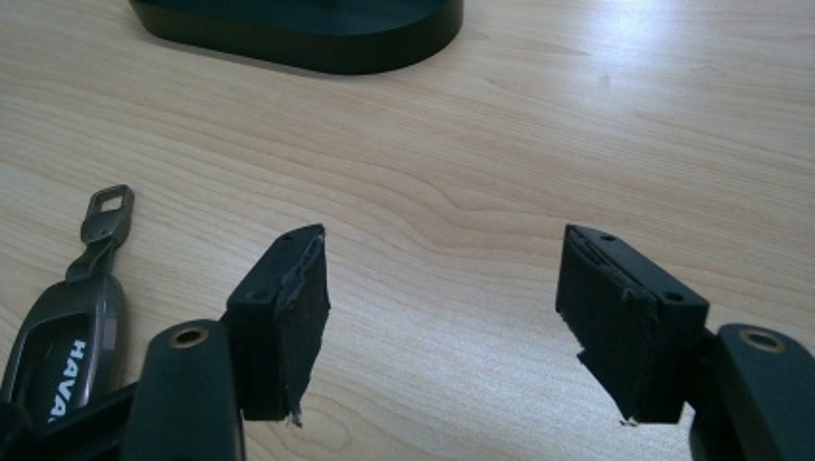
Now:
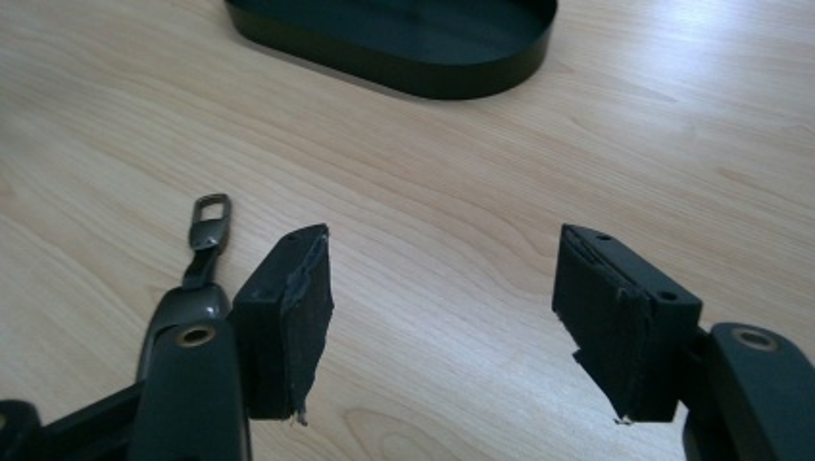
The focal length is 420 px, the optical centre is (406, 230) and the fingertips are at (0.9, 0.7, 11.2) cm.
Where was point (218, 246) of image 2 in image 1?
[114, 237]
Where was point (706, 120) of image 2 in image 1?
[619, 68]
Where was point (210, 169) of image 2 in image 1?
[112, 164]
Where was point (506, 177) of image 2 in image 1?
[423, 140]
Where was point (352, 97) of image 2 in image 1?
[265, 81]
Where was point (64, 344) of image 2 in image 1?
out of view
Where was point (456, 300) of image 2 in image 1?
[373, 264]
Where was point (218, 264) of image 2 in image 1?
[116, 256]
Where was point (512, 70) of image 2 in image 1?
[427, 37]
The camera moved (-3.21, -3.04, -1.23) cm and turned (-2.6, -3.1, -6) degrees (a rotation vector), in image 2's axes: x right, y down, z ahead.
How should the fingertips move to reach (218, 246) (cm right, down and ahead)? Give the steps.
Same point in image 1: (114, 237)
Lens distortion: small
Corrected for the turn = (114, 237) rotated by (2.6, 3.1, 6) degrees = (148, 190)
Parallax in x = 148 − 218 = -70 px
Pixels from centre = 148 − 406 = -258 px
Depth = (focal length × move right − pixels from centre × move ahead) ÷ parallax = (420 × (-3.21) − (-258) × (-1.23)) ÷ (-70) = (-1348.2 − 317.34) ÷ (-70) = -1665.54 ÷ (-70) = 23.8 cm
Right of the camera = (x − centre x) × depth ÷ focal length = (218 − 406) × 23.8 ÷ 420 = -10.7 cm
Down from the camera = (y − centre y) × depth ÷ focal length = (246 − 230) × 23.8 ÷ 420 = 0.9 cm
Offset = (right, down, depth) − fingertips = (-10.7, 0.9, 23.8) − (0.9, 0.7, 11.2) = (-11.6, 0.2, 12.6) cm
Would closing now pinch that exact spot? no
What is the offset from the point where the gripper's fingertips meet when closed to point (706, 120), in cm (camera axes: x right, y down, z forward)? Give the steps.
Same point in image 1: (619, 68)
Lens distortion: small
Corrected for the turn = (619, 68) rotated by (2.6, 3.1, 6) degrees = (670, 66)
Parallax in y = 66 − 120 = -54 px
Pixels from centre = 66 − 230 = -164 px
Depth = (focal length × move down − pixels from centre × move ahead) ÷ parallax = (420 × (-3.04) − (-164) × (-1.23)) ÷ (-54) = (-1276.8 − 201.72) ÷ (-54) = -1478.52 ÷ (-54) = 27.4 cm
Right of the camera ≈ 19.8 cm
Down from the camera ≈ -7.3 cm
Offset = (right, down, depth) − fingertips = (19.8, -7.3, 27.4) − (0.9, 0.7, 11.2) = (18.9, -8.0, 16.2) cm
Would closing now pinch that exact spot? no
